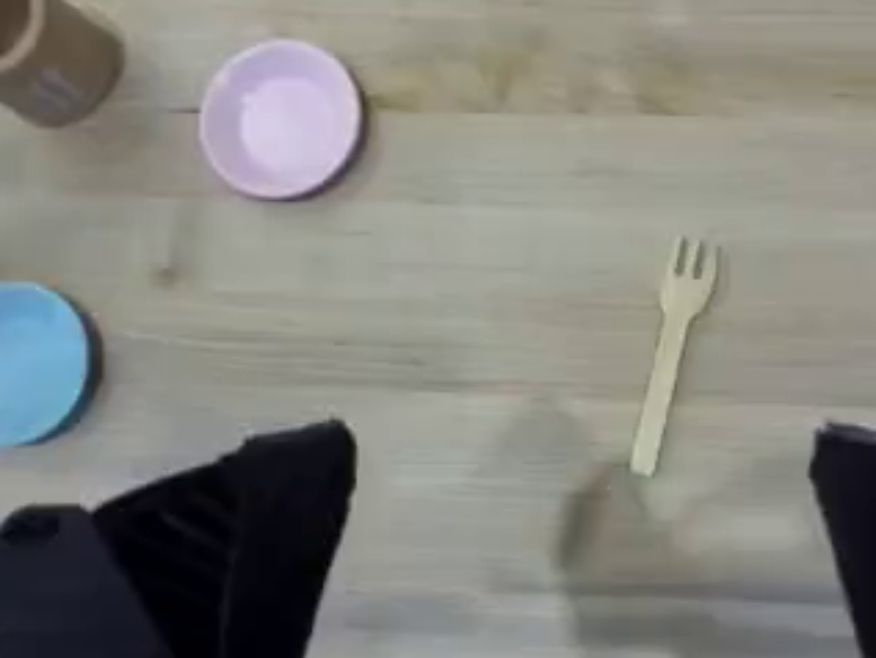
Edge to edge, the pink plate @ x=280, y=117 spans 78 millimetres.
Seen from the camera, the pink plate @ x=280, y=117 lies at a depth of 493 millimetres.
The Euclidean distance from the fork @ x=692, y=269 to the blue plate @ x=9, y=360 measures 330 millimetres.
